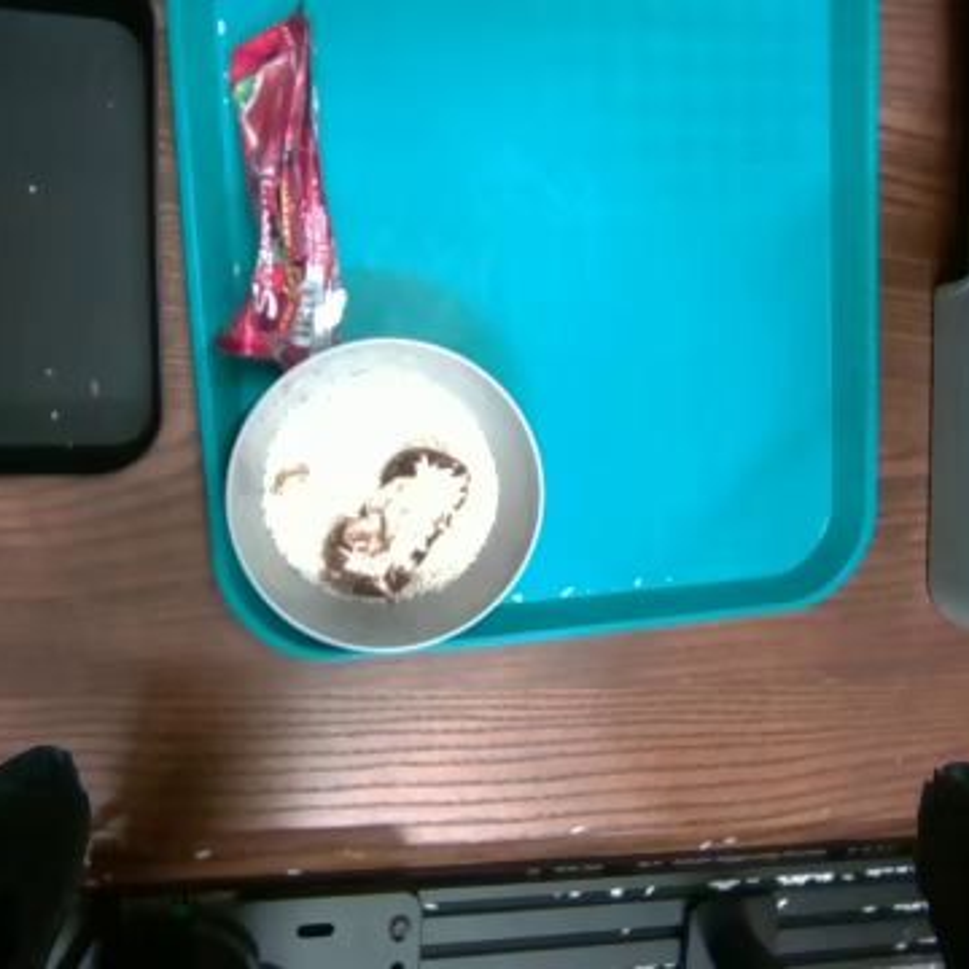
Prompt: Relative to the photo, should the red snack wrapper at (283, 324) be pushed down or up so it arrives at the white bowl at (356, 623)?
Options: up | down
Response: down

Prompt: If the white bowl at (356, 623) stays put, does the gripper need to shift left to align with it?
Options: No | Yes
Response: Yes

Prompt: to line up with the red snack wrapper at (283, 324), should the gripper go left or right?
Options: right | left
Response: left

